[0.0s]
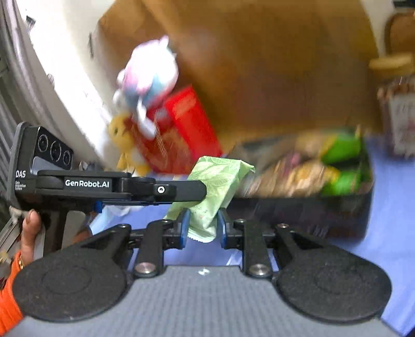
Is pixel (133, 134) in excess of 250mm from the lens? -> yes
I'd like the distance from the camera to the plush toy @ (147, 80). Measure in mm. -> 361mm.
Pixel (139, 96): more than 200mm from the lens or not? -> yes
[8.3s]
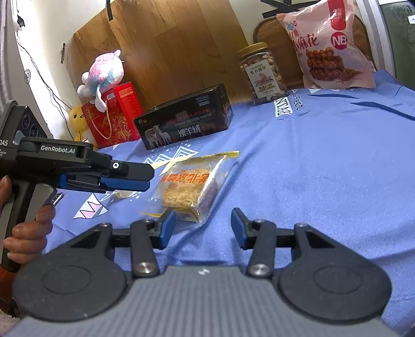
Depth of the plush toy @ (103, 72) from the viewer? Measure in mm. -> It's roughly 494mm from the lens.
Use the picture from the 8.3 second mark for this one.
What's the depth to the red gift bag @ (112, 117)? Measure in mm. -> The red gift bag @ (112, 117) sits about 579mm away.
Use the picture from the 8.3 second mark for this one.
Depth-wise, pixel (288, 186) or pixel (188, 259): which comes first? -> That's pixel (188, 259).
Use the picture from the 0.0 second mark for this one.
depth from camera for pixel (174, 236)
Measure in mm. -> 90mm.
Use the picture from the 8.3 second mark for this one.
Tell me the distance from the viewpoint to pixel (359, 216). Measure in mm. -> I'd estimate 114mm.
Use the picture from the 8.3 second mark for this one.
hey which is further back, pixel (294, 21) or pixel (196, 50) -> Pixel (196, 50) is more distant.
